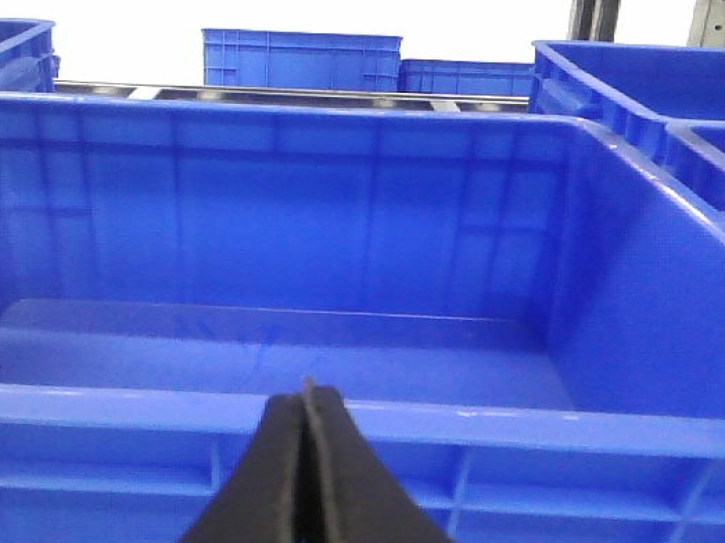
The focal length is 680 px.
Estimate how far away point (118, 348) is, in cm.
47.9
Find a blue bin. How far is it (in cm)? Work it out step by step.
Location: (241, 57)
Edge pixels: (204, 56), (398, 64)
Size in the image = √((398 − 204)² + (64 − 56)²) = 194 px
True size ≈ 42.3 cm
Distance = focal length × true size / size in the image = 680 × 42.3 / 194 = 148.3 cm
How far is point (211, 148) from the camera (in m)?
0.472
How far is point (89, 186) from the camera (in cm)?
48.6
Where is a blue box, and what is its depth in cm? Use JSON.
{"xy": [423, 76], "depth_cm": 180.4}
